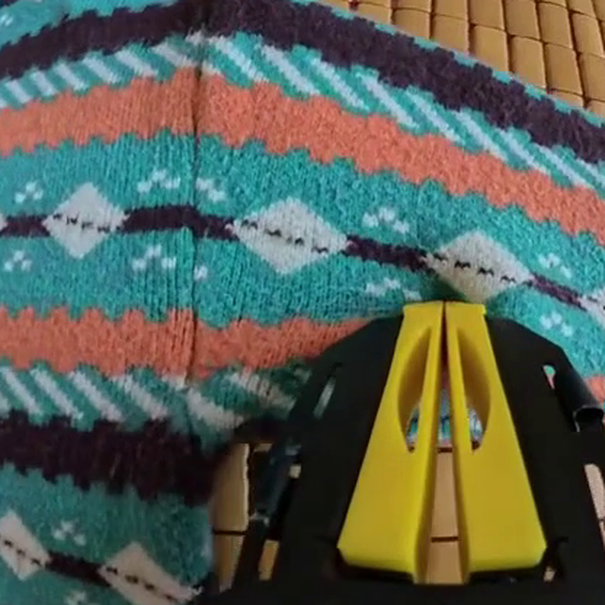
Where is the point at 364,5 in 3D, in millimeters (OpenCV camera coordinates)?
(25, -188, 219)

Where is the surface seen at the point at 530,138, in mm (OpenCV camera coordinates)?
(107, -83, 169)

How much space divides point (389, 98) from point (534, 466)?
0.560ft

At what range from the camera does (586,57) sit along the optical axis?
0.199 m

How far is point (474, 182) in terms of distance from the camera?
6.55 inches

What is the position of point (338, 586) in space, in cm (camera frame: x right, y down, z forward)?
(0.2, 4.0, 5.0)

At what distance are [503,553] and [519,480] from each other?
0.014 meters

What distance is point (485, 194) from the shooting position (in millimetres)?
165

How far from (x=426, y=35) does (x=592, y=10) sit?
150 millimetres

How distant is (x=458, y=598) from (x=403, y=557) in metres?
0.014

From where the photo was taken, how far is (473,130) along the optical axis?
172mm

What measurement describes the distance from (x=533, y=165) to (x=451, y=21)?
12.4 cm

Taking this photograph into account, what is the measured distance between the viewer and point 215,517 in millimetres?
178

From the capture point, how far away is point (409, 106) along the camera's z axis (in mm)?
175

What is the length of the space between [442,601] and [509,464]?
0.031 metres

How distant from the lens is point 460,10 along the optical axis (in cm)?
21.2

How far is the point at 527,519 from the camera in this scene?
5.4 centimetres

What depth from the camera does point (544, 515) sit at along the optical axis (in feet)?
0.177
